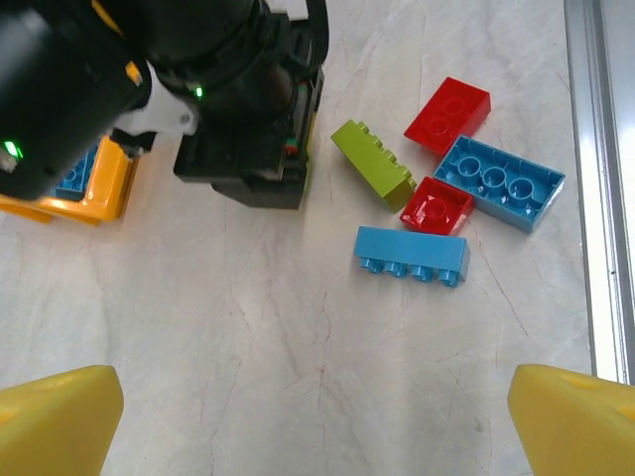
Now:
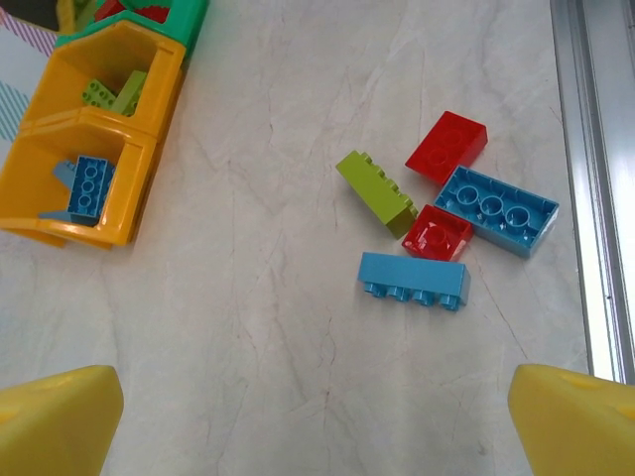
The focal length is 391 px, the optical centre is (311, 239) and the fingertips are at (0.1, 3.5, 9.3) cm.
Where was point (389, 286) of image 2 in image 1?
[386, 262]
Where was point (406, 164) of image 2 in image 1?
[405, 134]
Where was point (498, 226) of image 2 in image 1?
[500, 199]
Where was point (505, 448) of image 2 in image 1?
[502, 425]
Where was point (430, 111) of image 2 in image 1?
[430, 78]
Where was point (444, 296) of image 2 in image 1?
[444, 271]
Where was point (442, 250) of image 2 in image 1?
[441, 224]
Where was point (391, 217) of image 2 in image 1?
[389, 190]
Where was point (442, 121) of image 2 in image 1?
[443, 88]
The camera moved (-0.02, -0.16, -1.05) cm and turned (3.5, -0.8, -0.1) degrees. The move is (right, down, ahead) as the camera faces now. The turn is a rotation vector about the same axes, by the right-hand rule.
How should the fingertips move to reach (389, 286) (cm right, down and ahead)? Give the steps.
Match in image 1: (386, 262)
Lens distortion: small
With the camera's turn undone = (386, 262) rotated by (-3.5, 0.8, 0.1) degrees = (392, 286)
Disparity in x = 392 - 389 = 3 px, too small to triangulate
Estimated depth ≈ 24.1 cm
Right of the camera = (x - centre x) * depth / focal length = (389 - 311) * 24.1 / 391 = 4.8 cm
Down from the camera = (y - centre y) * depth / focal length = (286 - 239) * 24.1 / 391 = 2.9 cm
From the fingertips = (right, down, depth) - fingertips = (4.8, 2.9, 24.1) - (0.1, 3.5, 9.3) = (4.7, -0.6, 14.8) cm
Between the fingers? no
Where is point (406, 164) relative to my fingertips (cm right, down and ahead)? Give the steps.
Match in image 1: (405, 134)
Lens distortion: small
With the camera's turn undone = (405, 134) rotated by (-3.5, 0.8, 0.1) degrees = (410, 159)
Disparity in y = 159 - 164 = -5 px, too small to triangulate
Estimated depth ≈ 26.7 cm
Right of the camera = (x - centre x) * depth / focal length = (406 - 311) * 26.7 / 391 = 6.5 cm
Down from the camera = (y - centre y) * depth / focal length = (164 - 239) * 26.7 / 391 = -5.1 cm
From the fingertips = (right, down, depth) - fingertips = (6.5, -5.1, 26.7) - (0.1, 3.5, 9.3) = (6.4, -8.6, 17.4) cm
Between the fingers? no
